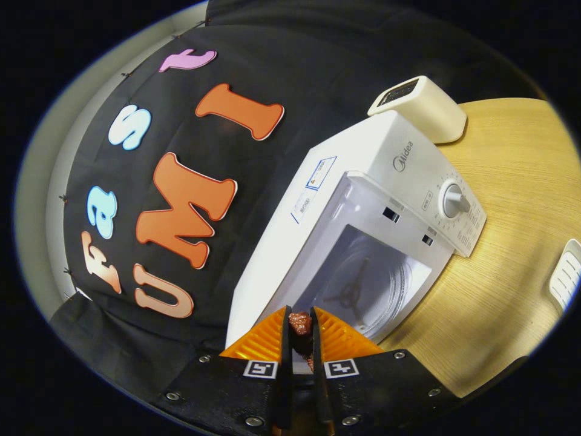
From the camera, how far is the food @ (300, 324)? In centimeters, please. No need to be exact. The picture puts the food @ (300, 324) at a depth of 10 centimetres.
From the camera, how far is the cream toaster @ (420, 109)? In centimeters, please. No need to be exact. The picture puts the cream toaster @ (420, 109) at a depth of 26 centimetres.
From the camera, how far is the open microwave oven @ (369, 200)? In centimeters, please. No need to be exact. The picture puts the open microwave oven @ (369, 200) at a depth of 17 centimetres.
